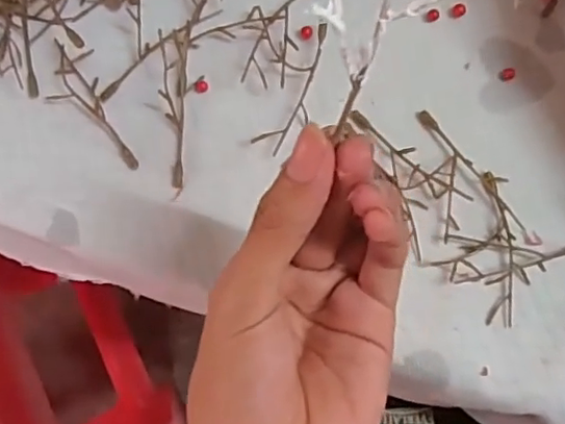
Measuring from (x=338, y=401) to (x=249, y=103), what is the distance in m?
0.19

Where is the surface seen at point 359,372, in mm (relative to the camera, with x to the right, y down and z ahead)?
(28, 57, 222)

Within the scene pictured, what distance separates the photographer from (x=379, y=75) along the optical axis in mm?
352

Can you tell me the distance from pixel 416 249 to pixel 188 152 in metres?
0.14

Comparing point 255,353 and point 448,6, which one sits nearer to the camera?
point 255,353

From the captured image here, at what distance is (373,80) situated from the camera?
35.2cm

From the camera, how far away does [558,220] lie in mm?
346

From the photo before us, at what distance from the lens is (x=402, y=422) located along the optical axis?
476 mm

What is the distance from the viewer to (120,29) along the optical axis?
1.146ft

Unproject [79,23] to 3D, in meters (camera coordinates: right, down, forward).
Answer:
(-0.115, -0.107, 0.349)

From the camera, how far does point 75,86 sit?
34.2cm

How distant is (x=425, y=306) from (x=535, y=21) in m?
0.18

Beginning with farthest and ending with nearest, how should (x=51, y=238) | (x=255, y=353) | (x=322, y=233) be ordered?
(x=51, y=238) > (x=322, y=233) > (x=255, y=353)

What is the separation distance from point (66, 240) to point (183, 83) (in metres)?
0.11

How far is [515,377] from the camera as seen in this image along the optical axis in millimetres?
335

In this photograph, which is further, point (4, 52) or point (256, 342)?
point (4, 52)

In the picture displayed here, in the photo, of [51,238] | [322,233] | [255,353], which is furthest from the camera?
[51,238]

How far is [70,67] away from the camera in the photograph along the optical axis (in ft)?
1.13

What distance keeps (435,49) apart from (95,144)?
0.20 metres

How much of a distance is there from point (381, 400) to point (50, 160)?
221 mm

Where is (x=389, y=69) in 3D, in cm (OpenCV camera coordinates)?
(6.2, -8.3, 35.2)

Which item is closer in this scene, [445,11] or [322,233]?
[322,233]

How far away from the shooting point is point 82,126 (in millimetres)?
341
